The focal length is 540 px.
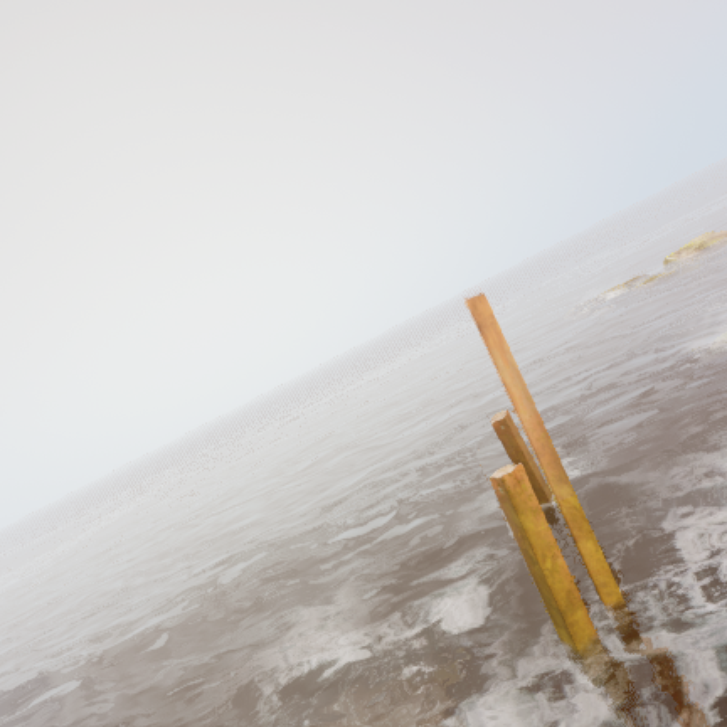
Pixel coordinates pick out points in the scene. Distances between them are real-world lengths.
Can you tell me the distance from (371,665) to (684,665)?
20.0 feet

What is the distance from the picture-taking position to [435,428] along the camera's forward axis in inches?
1194

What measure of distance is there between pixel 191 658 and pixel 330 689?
23.1 feet

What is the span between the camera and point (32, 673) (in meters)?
22.7

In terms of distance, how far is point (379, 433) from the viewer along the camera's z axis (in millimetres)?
37213

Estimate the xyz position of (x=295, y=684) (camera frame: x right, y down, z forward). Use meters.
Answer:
(-1.57, 7.28, 12.22)

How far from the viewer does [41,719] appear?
57.1ft

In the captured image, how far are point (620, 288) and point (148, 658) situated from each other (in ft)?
122

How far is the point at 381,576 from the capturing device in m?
15.4

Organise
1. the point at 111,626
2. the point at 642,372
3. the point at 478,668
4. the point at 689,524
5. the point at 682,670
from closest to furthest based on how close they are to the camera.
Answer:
the point at 682,670, the point at 478,668, the point at 689,524, the point at 642,372, the point at 111,626

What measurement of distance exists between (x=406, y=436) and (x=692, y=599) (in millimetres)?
23075

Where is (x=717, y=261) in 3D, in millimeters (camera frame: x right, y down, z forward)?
(22480, -6437, 34919)

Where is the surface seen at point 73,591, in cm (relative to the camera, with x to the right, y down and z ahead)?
(-1990, 1564, 3636)

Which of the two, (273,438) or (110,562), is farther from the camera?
(273,438)

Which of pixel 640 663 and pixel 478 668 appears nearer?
pixel 640 663

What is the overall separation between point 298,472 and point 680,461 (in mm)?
28101

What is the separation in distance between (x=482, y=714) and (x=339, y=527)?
13.2 metres

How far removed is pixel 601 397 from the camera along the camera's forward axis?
2120cm

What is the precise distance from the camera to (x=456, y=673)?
386 inches

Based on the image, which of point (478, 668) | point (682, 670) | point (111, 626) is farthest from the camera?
point (111, 626)

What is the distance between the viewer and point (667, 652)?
8.23 metres

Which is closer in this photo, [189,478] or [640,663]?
[640,663]

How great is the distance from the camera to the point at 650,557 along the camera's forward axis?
10.5 metres
